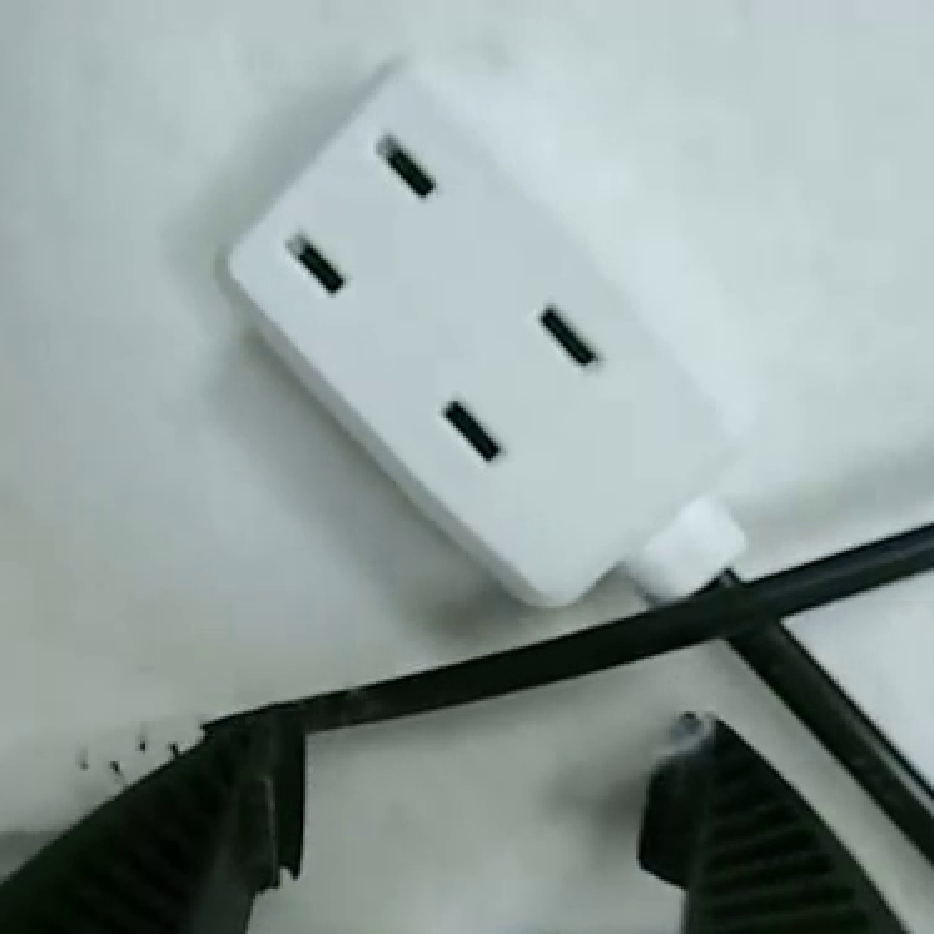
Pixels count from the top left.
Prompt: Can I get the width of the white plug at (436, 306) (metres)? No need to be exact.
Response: 0.03 m

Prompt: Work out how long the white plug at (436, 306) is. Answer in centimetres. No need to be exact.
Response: 6 cm

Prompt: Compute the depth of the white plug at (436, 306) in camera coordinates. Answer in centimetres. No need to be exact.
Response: 11 cm

